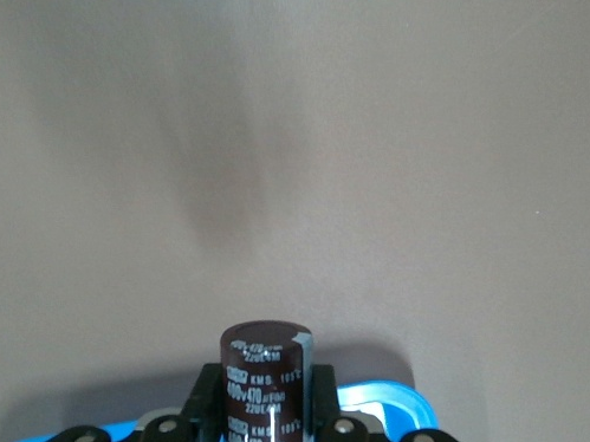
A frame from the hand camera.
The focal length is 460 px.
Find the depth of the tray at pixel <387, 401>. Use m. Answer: 0.257 m
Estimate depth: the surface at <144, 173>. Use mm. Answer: 257 mm
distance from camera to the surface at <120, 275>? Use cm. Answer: 26.5 cm
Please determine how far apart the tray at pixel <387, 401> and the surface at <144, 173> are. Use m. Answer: 0.188 m
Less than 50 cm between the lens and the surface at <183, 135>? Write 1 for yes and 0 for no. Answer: 1
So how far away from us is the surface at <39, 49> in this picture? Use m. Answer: 0.243 m
